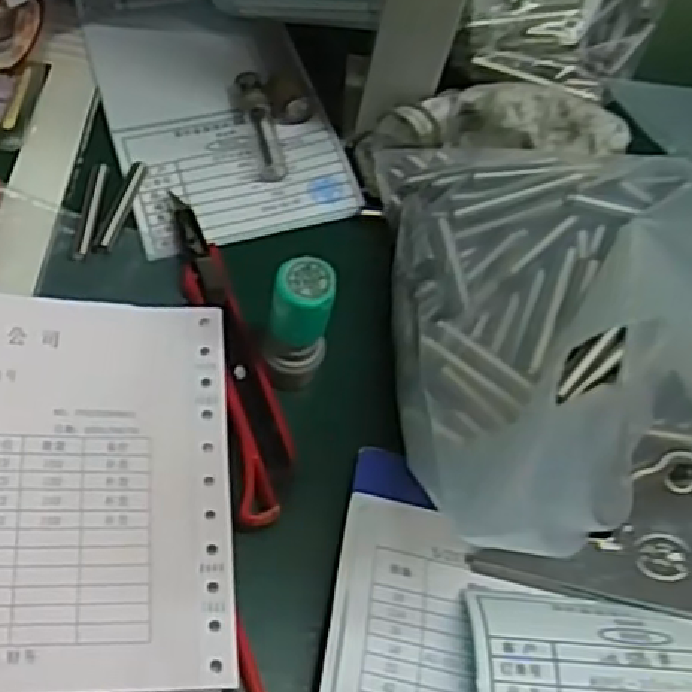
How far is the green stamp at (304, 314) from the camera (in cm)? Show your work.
Opposite edges: (312, 256), (287, 389)
True size ≈ 4.9 cm
Apparent size = √((312 - 287)² + (389 - 256)²) = 135 px
Focal length ≈ 880 px
Depth = focal length × true size / apparent size = 880 × 4.9 / 135 = 31.9 cm
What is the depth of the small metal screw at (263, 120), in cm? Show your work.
Opposite edges: (242, 72), (279, 181)
True size ≈ 5.2 cm
Apparent size = √((279 - 242)² + (181 - 72)²) = 115 px
Depth = focal length × true size / apparent size = 880 × 5.2 / 115 = 39.8 cm
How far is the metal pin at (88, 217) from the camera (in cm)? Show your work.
Opposite edges: (101, 163), (80, 259)
True size ≈ 4.2 cm
Apparent size = √((101 - 80)² + (259 - 163)²) = 98 px
Depth = focal length × true size / apparent size = 880 × 4.2 / 98 = 37.7 cm
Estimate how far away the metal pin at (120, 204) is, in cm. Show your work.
Opposite edges: (144, 164), (100, 252)
True size ≈ 4.3 cm
Apparent size = √((144 - 100)² + (252 - 164)²) = 98 px
Depth = focal length × true size / apparent size = 880 × 4.3 / 98 = 38.6 cm
